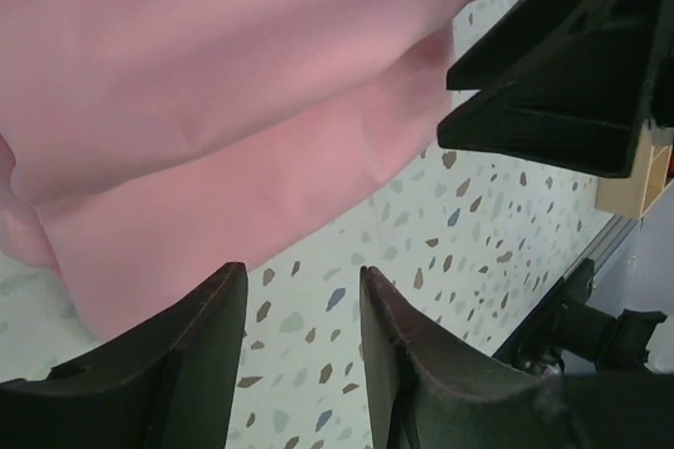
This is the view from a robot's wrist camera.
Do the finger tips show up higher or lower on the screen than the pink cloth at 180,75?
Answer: lower
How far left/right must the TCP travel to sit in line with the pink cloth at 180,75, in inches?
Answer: 1.6in to the left
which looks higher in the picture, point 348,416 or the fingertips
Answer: the fingertips
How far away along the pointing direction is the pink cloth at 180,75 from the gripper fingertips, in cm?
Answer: 5.6cm
